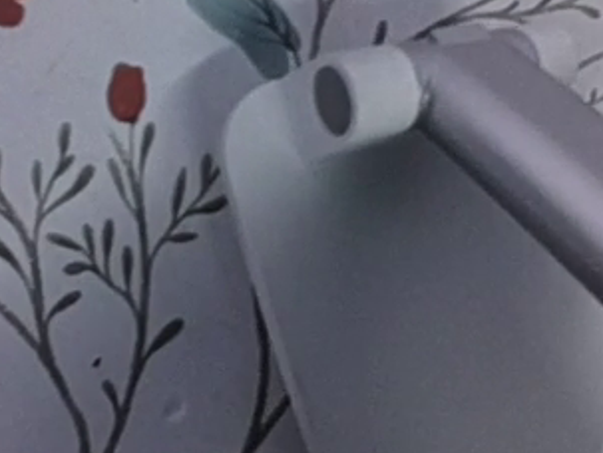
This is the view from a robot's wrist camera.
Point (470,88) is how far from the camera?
87 millimeters
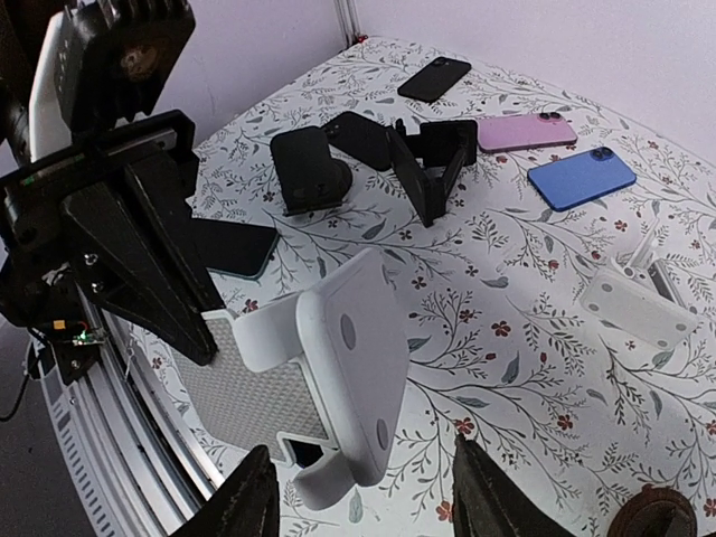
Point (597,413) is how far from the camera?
268 millimeters
